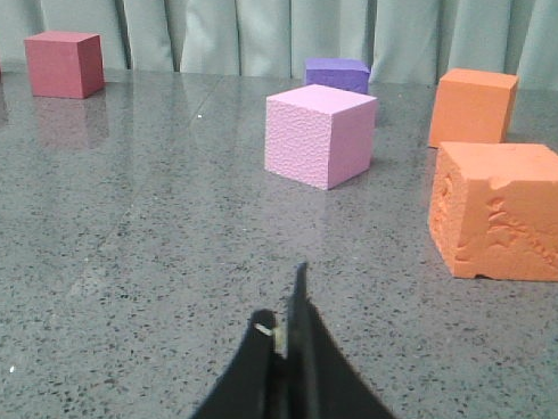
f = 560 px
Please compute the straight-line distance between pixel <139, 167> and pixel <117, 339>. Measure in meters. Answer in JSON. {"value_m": 0.208}
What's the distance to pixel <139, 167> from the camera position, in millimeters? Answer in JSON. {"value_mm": 437}
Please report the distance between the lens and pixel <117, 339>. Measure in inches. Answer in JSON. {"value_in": 10.0}
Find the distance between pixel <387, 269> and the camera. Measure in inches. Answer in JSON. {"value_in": 12.4}
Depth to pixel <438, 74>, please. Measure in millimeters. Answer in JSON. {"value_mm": 741}
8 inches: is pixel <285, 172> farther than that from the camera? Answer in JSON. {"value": true}
